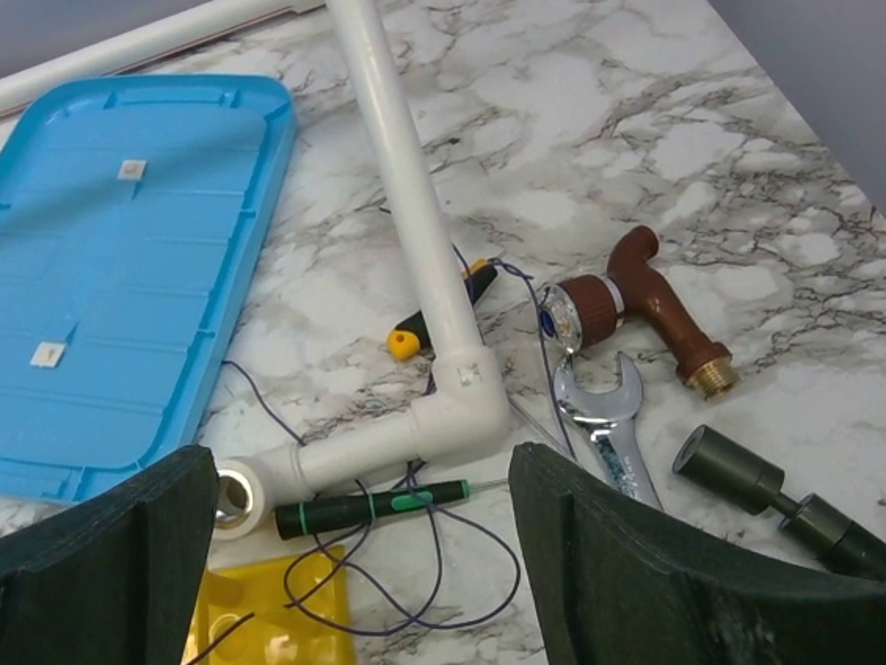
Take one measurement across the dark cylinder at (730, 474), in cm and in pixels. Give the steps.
Real size ≈ 2.4 cm
Edge pixels: (719, 495), (744, 449)
Size in pixels = sqrt((744 - 719)^2 + (495 - 449)^2) = 52 px
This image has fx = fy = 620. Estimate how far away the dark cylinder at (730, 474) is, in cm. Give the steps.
Depth = focal length * real size / size in pixels = 620 * 2.4 / 52 = 28.6 cm
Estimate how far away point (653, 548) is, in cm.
8.3
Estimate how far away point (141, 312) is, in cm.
40.2
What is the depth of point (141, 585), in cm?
10.4
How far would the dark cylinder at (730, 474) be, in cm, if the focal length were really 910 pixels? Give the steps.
Depth = focal length * real size / size in pixels = 910 * 2.4 / 52 = 42.0 cm
